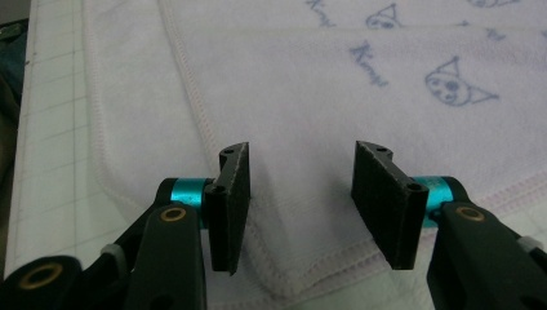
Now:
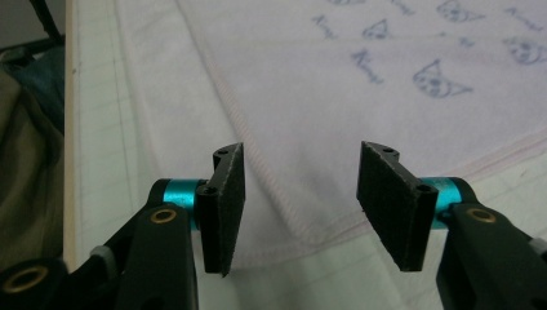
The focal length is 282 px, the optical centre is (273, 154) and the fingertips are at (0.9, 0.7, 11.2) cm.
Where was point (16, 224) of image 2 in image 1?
out of view
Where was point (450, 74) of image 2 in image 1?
[472, 76]
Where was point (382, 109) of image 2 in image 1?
[384, 119]
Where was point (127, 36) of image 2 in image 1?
[89, 20]
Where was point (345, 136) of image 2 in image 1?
[335, 154]
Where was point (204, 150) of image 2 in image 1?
[165, 166]
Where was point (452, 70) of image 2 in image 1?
[474, 71]
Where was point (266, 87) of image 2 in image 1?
[244, 88]
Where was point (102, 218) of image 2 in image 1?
[40, 249]
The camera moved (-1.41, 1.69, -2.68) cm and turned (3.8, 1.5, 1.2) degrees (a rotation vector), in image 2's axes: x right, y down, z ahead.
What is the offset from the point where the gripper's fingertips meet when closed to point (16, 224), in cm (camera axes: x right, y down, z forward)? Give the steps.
Match in image 1: out of view, so can't triangulate
Estimated depth ≈ 21.0 cm
Right of the camera ≈ -19.4 cm
Down from the camera ≈ 5.2 cm
Offset = (right, down, depth) − fingertips = (-19.4, 5.2, 21.0) − (0.9, 0.7, 11.2) = (-20.3, 4.5, 9.8) cm
Between the fingers? no
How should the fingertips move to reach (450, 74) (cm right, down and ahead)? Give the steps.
Match in image 1: (472, 76)
Lens distortion: small
Corrected for the turn = (472, 76) rotated by (-3.8, -1.5, -1.2) degrees = (457, 93)
Shift in y = 93 − 74 = 19 px
Pixels from centre = 93 − 154 = -61 px
Depth = (focal length × move down − pixels from centre × move ahead) ÷ shift = (282 × 1.69 − (-61) × (-2.68)) ÷ 19 = (476.58 − 163.48) ÷ 19 = 313.1 ÷ 19 = 16.5 cm
Right of the camera ≈ 10.5 cm
Down from the camera ≈ -4.8 cm
Offset = (right, down, depth) − fingertips = (10.5, -4.8, 16.5) − (0.9, 0.7, 11.2) = (9.6, -5.5, 5.3) cm
Between the fingers? no
